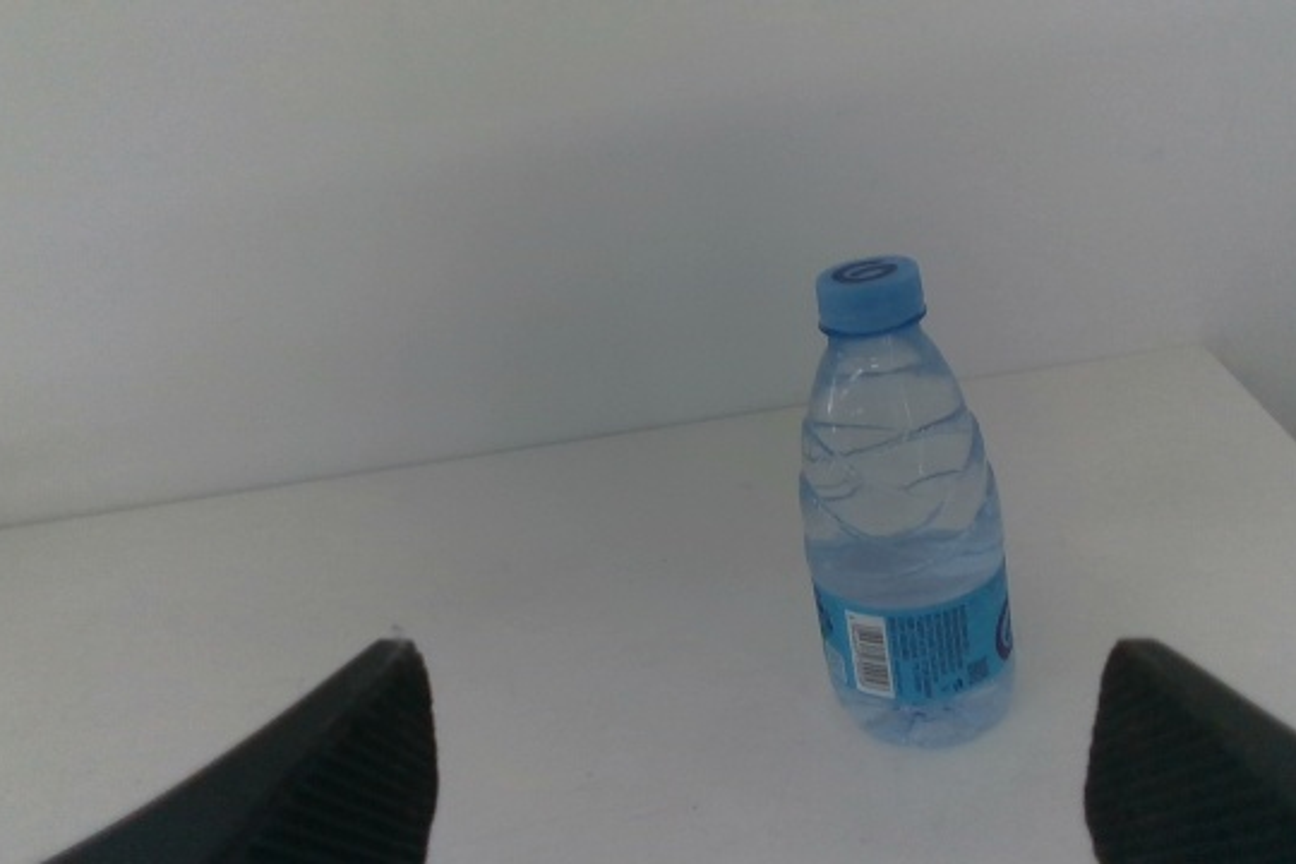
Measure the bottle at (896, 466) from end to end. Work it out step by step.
Real size ≈ 16.3 cm
Edge pixels: (876, 258), (923, 745)
Size in pixels = √((923 − 876)² + (745 − 258)²) = 489 px
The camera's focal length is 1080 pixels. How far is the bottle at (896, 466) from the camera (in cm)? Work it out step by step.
Depth = focal length × real size / size in pixels = 1080 × 16.3 / 489 = 36.0 cm
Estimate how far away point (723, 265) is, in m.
0.616
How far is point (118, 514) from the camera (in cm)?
66.3
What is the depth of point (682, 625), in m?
0.461
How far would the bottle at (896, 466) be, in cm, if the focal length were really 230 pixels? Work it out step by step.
Depth = focal length × real size / size in pixels = 230 × 16.3 / 489 = 7.7 cm
